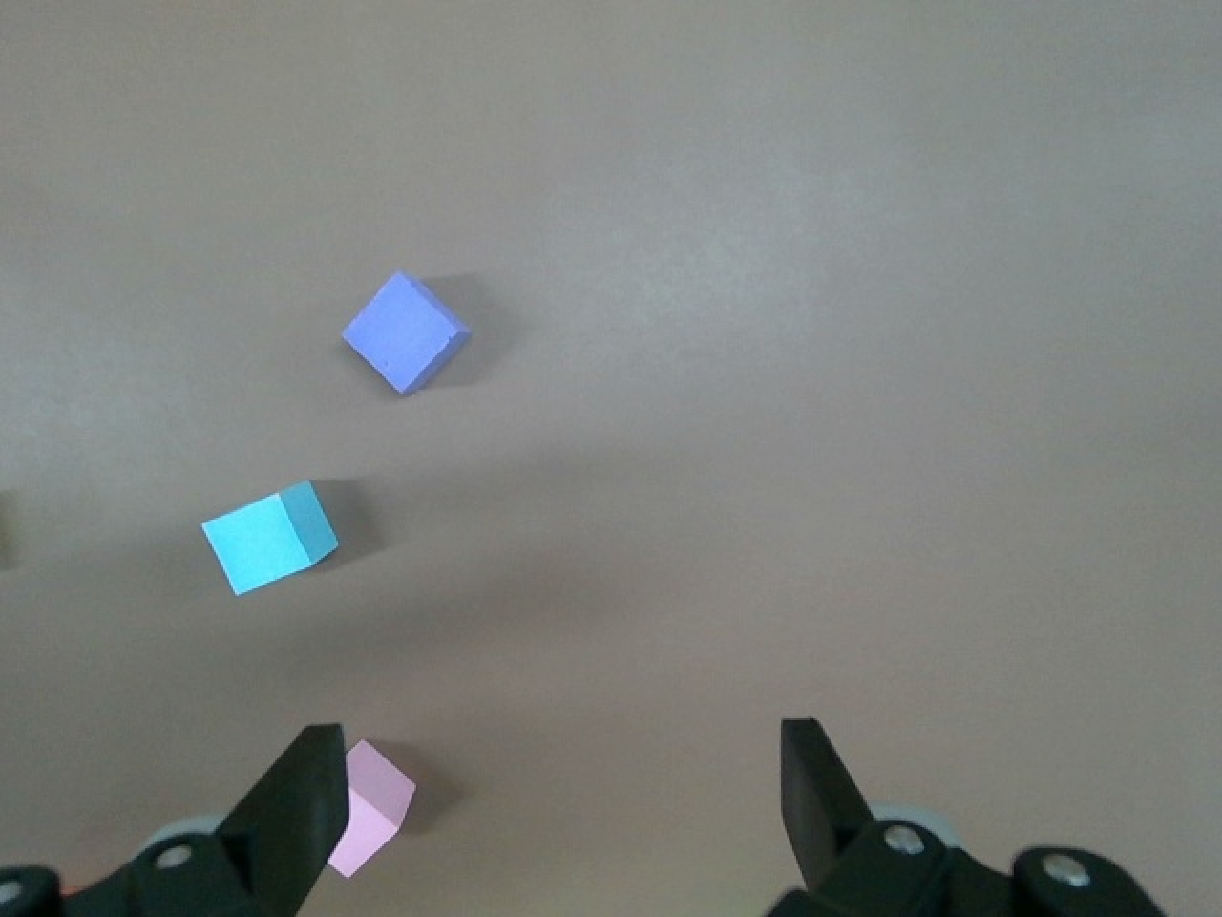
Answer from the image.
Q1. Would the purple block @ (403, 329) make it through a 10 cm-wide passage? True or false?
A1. true

